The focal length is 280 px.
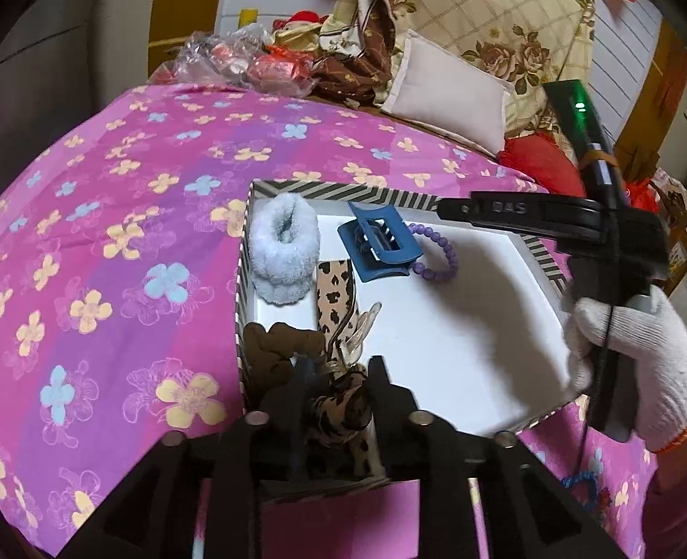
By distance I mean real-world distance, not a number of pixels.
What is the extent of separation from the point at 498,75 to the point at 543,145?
32.0cm

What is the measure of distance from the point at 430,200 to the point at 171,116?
1.492 ft

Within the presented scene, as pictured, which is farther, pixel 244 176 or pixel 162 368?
pixel 244 176

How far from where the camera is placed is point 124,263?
18.0cm

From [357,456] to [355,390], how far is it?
3.3cm

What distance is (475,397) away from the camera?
178 mm

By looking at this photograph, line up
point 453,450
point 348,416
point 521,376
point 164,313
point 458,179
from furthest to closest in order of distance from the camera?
point 458,179 > point 521,376 > point 164,313 > point 348,416 > point 453,450

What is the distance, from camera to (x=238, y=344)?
127mm

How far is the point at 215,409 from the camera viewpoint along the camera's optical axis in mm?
138

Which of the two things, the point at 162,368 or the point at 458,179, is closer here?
the point at 162,368

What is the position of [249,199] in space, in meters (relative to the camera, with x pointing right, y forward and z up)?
(-0.071, 0.201, 0.061)

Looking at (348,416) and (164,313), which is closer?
(348,416)

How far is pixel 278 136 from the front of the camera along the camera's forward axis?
37.2cm

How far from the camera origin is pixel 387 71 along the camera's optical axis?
665 millimetres

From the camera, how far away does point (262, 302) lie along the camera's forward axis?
0.616ft

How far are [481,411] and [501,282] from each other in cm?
15.2

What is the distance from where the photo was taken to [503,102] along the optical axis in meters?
0.730

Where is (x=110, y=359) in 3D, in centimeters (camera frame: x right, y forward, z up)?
(-15.4, 13.3, -5.0)

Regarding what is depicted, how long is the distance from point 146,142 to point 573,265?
0.505 meters

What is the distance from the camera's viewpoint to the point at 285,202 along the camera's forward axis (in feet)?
0.641

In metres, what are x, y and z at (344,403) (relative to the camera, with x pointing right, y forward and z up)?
(0.000, 0.106, -0.050)

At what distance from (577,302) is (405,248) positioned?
138mm

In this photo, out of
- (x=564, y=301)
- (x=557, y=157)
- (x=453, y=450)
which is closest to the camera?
(x=453, y=450)
